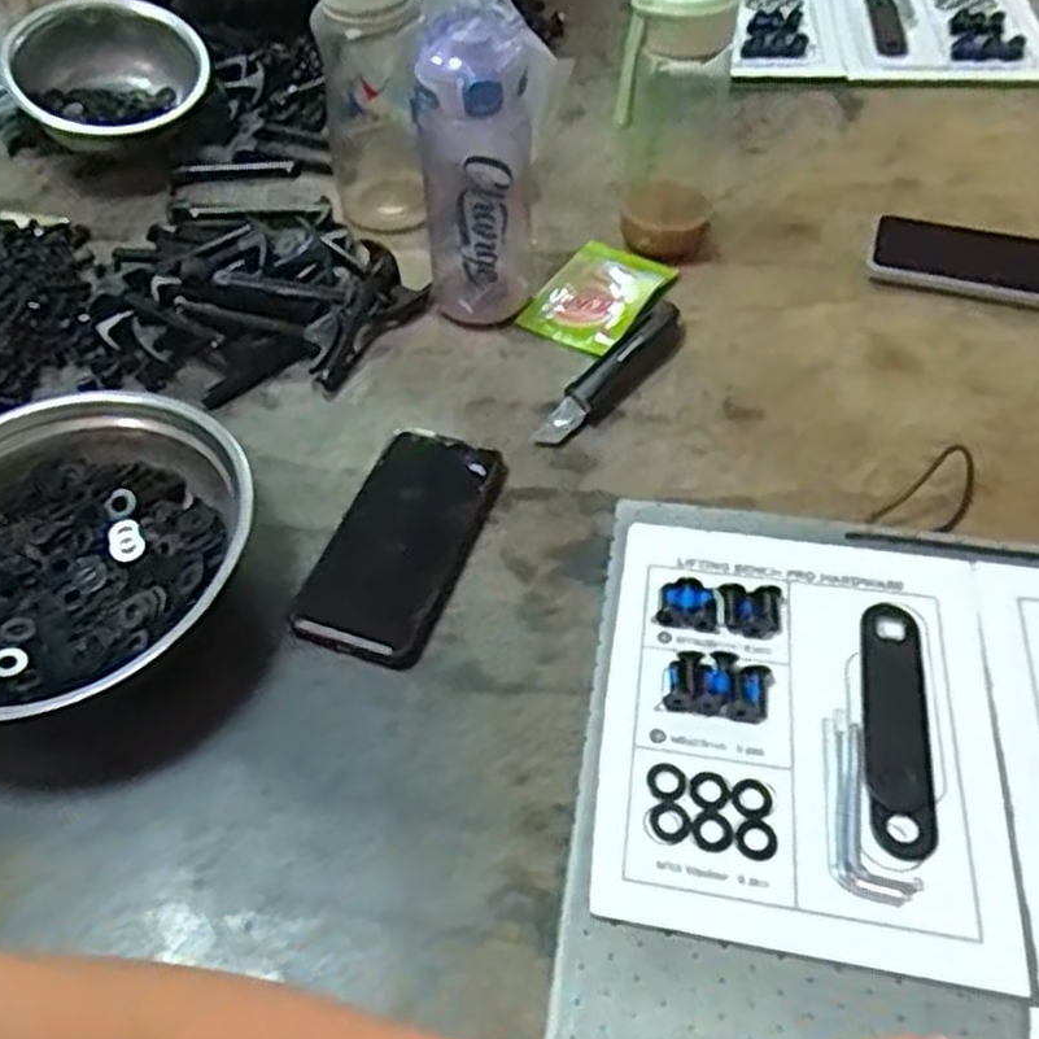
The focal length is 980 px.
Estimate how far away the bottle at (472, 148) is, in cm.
67.7
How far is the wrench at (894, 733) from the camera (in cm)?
48.8
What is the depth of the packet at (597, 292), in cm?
74.5
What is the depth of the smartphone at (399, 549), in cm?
59.3
